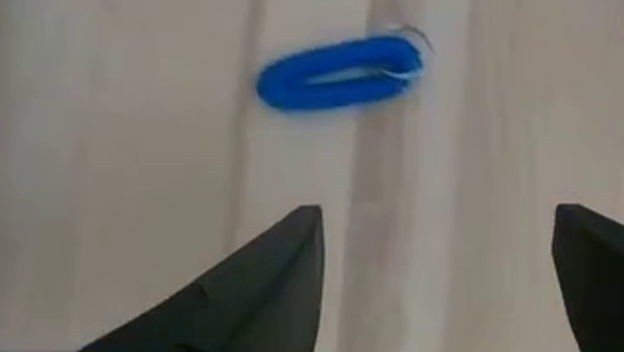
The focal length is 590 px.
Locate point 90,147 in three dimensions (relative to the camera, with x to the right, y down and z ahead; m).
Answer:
(-0.072, -0.010, 0.203)

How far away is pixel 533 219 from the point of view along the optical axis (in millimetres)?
256

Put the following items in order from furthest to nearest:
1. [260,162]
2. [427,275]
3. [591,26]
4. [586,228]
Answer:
[591,26], [427,275], [260,162], [586,228]

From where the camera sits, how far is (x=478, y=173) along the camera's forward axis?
247 millimetres

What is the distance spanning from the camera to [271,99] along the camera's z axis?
21.4 cm

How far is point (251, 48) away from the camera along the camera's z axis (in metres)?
0.22

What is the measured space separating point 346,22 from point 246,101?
0.165 ft

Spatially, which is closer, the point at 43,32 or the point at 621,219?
the point at 43,32

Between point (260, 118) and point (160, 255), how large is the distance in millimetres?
58

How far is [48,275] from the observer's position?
0.20 meters

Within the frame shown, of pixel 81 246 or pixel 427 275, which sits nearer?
pixel 81 246

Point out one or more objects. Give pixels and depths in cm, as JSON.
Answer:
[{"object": "blue spring keychain", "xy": [335, 76], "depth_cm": 22.3}]

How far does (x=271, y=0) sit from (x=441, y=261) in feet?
0.41

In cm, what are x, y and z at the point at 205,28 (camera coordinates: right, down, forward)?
(-3.7, -5.3, 21.2)

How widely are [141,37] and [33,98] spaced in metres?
0.04

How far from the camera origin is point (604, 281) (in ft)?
0.27

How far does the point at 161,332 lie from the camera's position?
6.6 cm

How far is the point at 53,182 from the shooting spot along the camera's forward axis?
0.657ft
